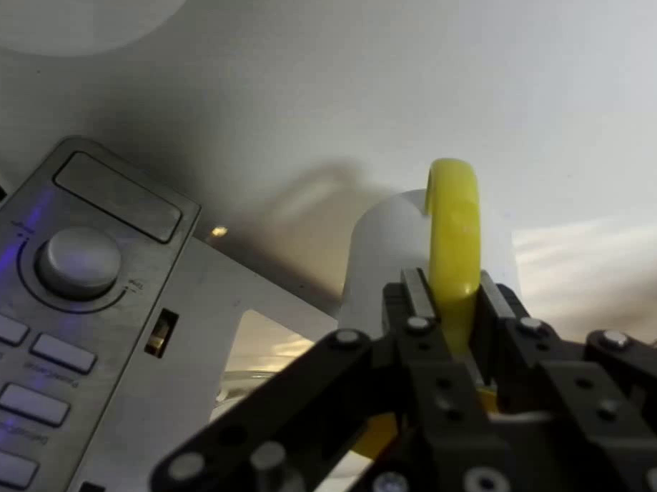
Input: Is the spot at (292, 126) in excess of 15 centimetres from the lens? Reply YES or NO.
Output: YES.
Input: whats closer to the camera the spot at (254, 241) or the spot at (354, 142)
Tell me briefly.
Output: The spot at (354, 142), it seems.
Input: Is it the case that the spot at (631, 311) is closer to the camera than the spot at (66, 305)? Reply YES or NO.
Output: NO.
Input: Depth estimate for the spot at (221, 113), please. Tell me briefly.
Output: It's 25.7 centimetres away.
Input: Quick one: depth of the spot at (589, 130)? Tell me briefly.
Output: Somewhere near 23.6 centimetres.
